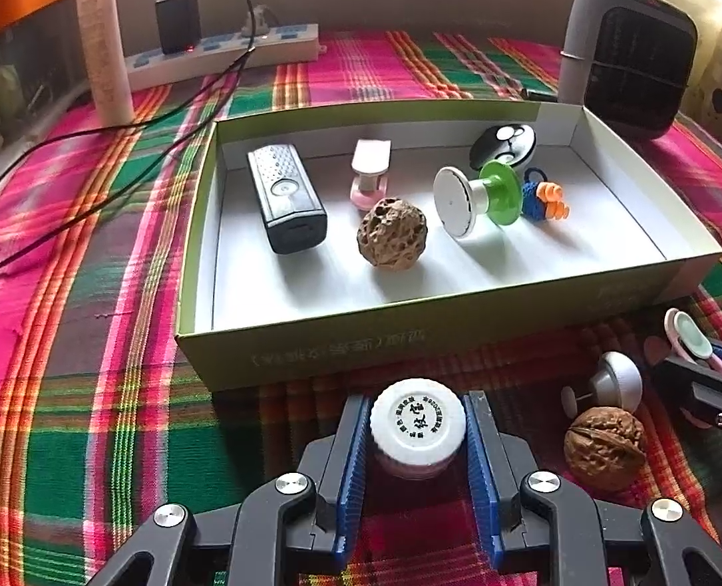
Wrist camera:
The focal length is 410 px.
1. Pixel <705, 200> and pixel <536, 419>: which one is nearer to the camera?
Pixel <536, 419>
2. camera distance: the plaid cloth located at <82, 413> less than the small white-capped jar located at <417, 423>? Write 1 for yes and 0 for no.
0
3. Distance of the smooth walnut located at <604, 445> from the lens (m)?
0.106 metres
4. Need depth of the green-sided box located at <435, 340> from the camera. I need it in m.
0.142 metres
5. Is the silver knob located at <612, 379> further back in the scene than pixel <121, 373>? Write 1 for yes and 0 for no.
0
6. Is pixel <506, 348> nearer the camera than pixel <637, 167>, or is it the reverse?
Pixel <506, 348>
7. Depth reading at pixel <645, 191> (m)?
0.192 metres
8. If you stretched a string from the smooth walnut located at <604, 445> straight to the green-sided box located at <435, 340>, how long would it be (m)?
0.069 metres
